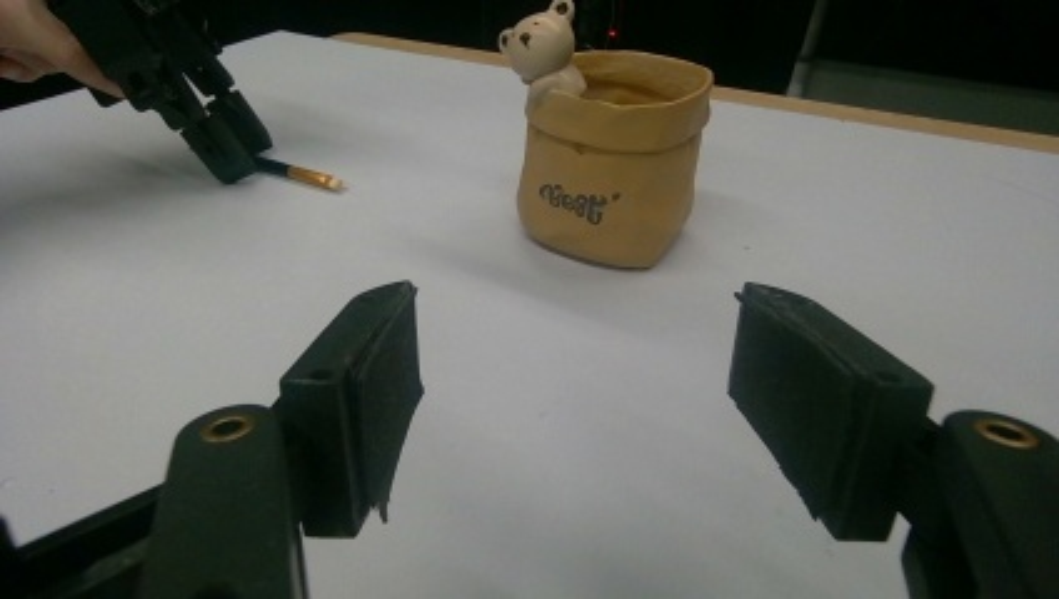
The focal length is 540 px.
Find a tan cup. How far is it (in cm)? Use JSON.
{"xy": [613, 141], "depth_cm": 21.0}
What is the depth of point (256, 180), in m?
0.336
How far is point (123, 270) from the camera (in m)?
0.265
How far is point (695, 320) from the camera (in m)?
0.224
